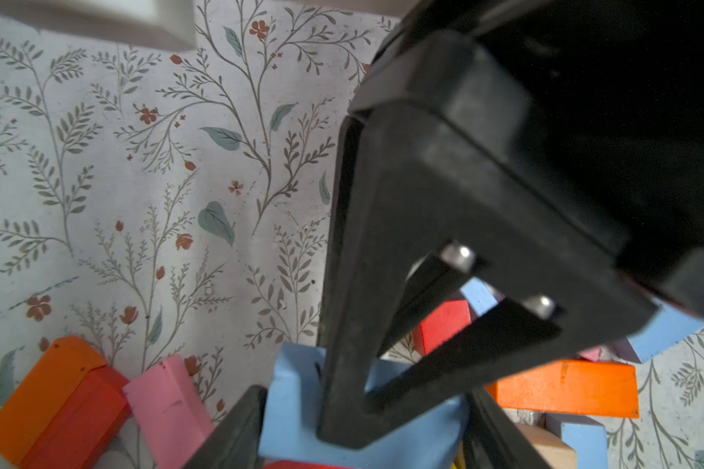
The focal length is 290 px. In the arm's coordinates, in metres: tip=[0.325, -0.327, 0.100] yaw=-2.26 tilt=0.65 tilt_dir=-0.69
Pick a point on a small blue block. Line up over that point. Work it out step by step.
Small blue block: at (417, 452)
Going straight down, the gripper lands at: (370, 398)
Offset right in the image: about 0.014 m
Offset up in the image: about -0.012 m
Image right, in the arm's axes = (cos(yaw), sin(yaw)) = (cos(-2.26), sin(-2.26)) = (-0.636, -0.772)
Image up, in the arm's axes = (-sin(yaw), cos(yaw)) = (0.772, -0.636)
Move = offset right * image right + offset up * image up = 0.014 * (-0.636, -0.772) + (-0.012) * (0.772, -0.636) = (-0.018, -0.003) m
Target = tip + move = (0.325, -0.327) + (-0.018, -0.003) = (0.307, -0.330) m
Distance to move = sqrt((-0.018)^2 + (-0.003)^2) = 0.018 m
Already lined up (within 0.02 m)? 0.018 < 0.02, so yes
